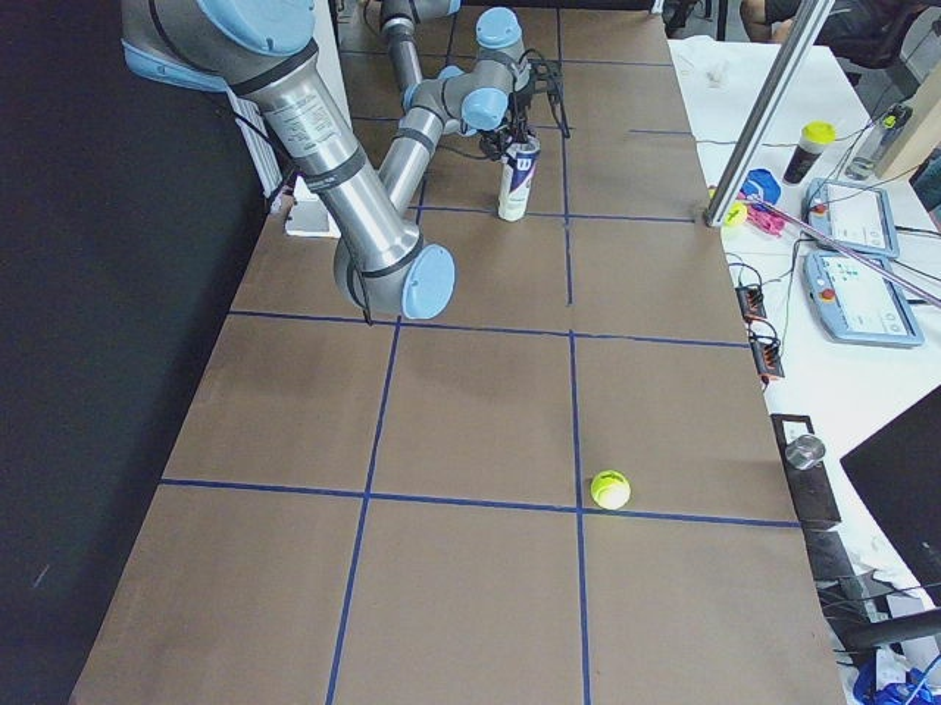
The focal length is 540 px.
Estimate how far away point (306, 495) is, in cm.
102.3
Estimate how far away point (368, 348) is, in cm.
122.0
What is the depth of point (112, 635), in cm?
89.1
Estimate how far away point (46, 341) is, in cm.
83.5
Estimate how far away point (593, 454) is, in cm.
107.0
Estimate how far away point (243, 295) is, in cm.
130.4
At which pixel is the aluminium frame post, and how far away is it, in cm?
(806, 25), 101.5 cm
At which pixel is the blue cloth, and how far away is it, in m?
(760, 182), 1.692 m
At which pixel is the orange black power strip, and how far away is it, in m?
(768, 359), 1.280 m
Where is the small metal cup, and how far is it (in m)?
(803, 451), 1.085 m
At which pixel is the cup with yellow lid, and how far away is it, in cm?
(815, 135), 155.9 cm
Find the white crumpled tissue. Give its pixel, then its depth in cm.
(716, 71), 203.7 cm
